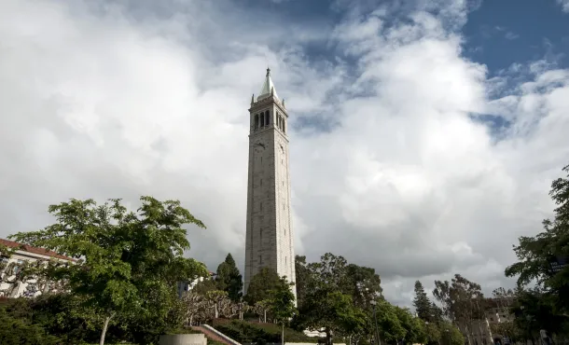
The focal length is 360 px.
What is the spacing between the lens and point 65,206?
56.0 ft

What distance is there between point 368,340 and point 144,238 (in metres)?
52.5

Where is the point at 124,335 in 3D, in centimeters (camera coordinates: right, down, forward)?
(-1242, 1264, 2806)

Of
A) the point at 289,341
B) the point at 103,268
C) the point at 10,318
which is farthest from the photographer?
the point at 289,341

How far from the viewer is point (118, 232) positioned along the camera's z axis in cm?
1734

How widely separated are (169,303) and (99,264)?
5.41 m

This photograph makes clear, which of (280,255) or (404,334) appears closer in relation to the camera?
(404,334)

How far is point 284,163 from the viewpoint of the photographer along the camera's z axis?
76938mm

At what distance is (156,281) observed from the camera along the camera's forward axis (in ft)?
57.2

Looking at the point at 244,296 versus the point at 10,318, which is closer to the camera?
the point at 10,318

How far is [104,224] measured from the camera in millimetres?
18484

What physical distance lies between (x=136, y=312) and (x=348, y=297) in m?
27.0

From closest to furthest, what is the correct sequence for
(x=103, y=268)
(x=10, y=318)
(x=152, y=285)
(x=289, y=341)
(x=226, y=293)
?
(x=103, y=268) < (x=152, y=285) < (x=10, y=318) < (x=289, y=341) < (x=226, y=293)

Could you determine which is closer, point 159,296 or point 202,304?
point 159,296

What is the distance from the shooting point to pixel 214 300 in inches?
1786

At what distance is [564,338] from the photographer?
31.4 m

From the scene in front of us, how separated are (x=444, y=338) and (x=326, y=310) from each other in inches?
2117

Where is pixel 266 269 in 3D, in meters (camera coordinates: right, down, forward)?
(-2.76, 14.77, 54.75)

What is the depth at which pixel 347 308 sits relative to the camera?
124 feet

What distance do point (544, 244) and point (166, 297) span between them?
20441 millimetres

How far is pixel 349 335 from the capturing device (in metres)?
38.1

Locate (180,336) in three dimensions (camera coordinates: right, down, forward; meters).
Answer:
(-7.89, 12.41, 27.41)

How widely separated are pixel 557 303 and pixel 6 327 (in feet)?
94.0
